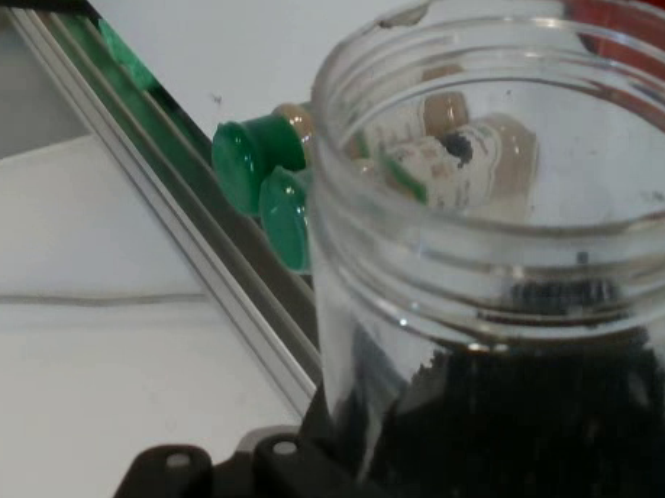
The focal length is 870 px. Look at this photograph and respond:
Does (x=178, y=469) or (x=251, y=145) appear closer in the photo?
(x=178, y=469)

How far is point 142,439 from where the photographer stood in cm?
67.7

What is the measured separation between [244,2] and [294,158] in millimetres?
209

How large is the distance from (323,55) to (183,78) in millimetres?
201

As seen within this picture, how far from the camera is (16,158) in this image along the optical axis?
2.956 feet

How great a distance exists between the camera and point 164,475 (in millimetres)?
130

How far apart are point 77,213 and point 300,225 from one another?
60.0 centimetres

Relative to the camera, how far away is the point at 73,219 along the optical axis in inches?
33.23

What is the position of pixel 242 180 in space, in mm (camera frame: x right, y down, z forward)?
(-34, -26, 328)

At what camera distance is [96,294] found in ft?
2.549

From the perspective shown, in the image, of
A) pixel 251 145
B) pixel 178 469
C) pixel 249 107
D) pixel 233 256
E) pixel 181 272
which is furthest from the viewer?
pixel 181 272

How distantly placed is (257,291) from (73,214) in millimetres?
259

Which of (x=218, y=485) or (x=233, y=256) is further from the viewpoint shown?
(x=233, y=256)

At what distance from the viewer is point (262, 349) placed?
68.8cm

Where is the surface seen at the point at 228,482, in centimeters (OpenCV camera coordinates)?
(-1.6, 3.7, 13.7)

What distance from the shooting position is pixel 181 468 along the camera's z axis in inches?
5.24

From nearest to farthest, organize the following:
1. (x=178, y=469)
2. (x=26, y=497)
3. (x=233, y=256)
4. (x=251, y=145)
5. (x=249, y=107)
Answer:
(x=178, y=469) → (x=251, y=145) → (x=249, y=107) → (x=26, y=497) → (x=233, y=256)

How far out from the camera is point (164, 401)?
0.704 metres

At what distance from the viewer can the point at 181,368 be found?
0.728 meters

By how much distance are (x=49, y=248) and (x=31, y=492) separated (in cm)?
25.5

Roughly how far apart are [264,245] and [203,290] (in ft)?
0.266

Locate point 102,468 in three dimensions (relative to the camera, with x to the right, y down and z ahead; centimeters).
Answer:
(-17.3, 16.6, 65.7)

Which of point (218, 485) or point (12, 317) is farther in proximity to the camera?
point (12, 317)
